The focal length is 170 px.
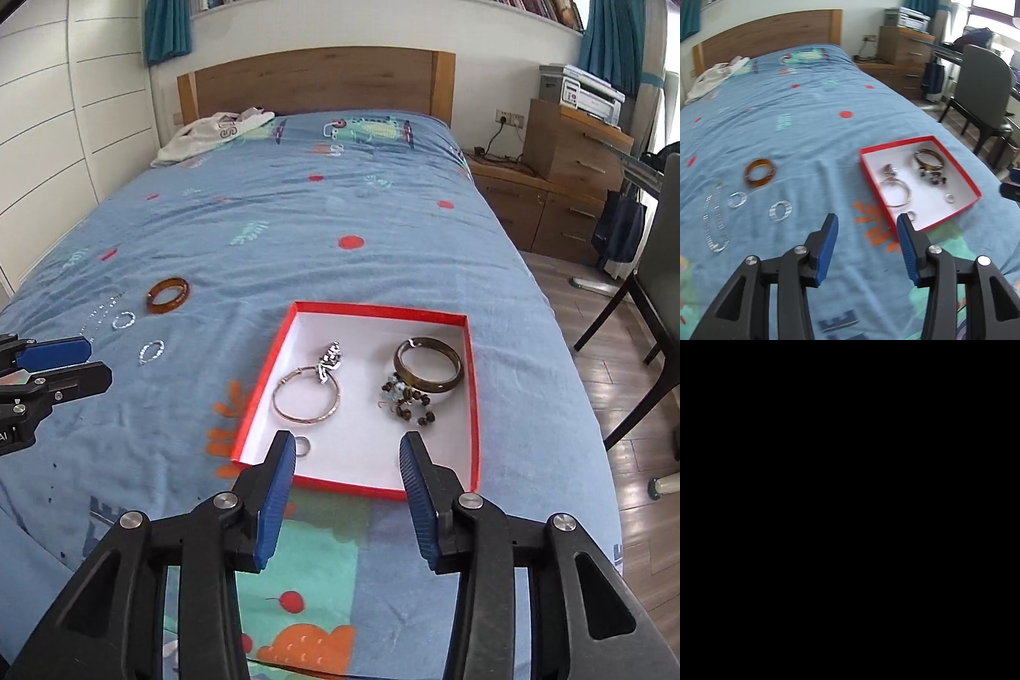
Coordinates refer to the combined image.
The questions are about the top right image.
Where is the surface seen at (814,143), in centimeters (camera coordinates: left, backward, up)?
(9.1, -42.2, 6.8)

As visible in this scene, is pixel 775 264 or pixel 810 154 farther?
pixel 810 154

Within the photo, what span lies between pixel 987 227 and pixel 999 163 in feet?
4.108

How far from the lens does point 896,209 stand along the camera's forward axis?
305 millimetres

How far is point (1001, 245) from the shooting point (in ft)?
0.726

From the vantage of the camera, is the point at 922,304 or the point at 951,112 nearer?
the point at 922,304

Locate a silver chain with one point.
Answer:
(717,250)

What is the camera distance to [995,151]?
1027 mm

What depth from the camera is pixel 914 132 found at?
1.525 feet

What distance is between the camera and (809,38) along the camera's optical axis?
1.257m

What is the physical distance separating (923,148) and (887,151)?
0.103 meters

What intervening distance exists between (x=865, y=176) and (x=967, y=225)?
24.0 centimetres

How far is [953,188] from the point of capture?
0.333 metres

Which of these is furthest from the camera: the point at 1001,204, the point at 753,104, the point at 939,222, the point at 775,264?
the point at 753,104

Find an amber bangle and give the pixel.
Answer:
(759,173)

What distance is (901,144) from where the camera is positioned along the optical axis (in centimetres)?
38.7

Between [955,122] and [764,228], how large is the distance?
6.234ft

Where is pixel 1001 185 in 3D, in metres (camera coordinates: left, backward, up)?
(-0.163, -0.130, -0.016)

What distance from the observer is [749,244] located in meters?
0.245
